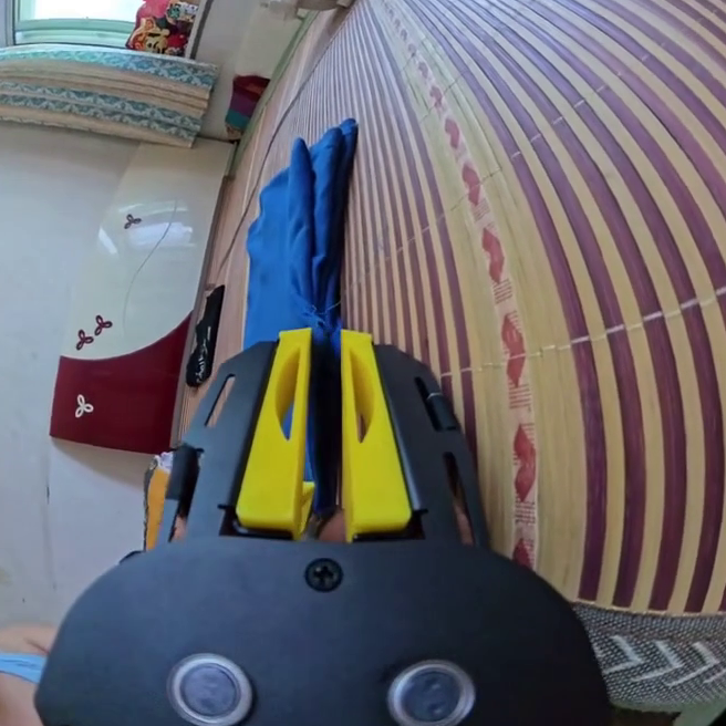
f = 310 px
How far back from the lens is the spot at (220, 299) (meters)? Leave out the unit.
Answer:
1.107
Report the depth value at the spot at (72, 377). In meters, please. Leave out the unit.
Answer:
1.158
Distance from camera: which is greater, the spot at (412, 66) or the spot at (84, 282)?
Answer:
spot at (84, 282)
